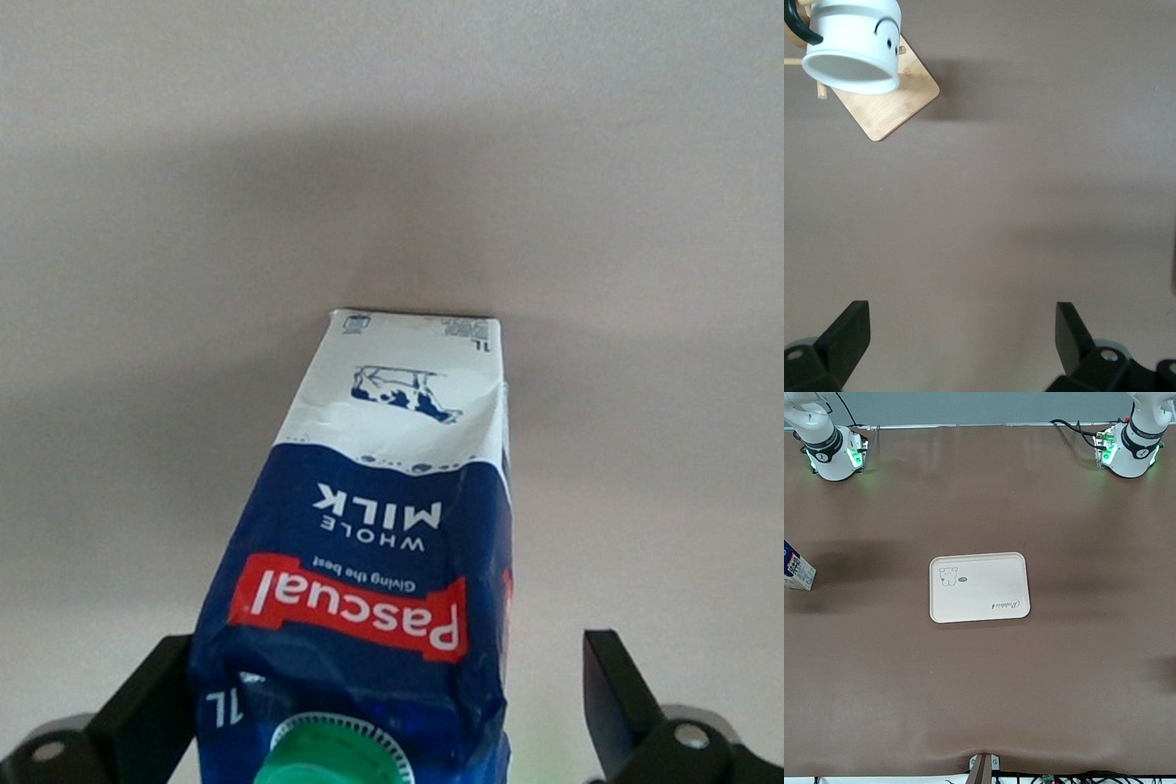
Q: For alignment with the milk located at (382, 504), what lateral step should the arm take? Measure in centimeters.
A: left: 0.4 cm
Q: Please report the up or down distance, in the wrist camera image, between the gripper's pointing line and the milk located at (382, 504).
[1] up: 2.9 cm [2] down: 2.9 cm
A: [1]
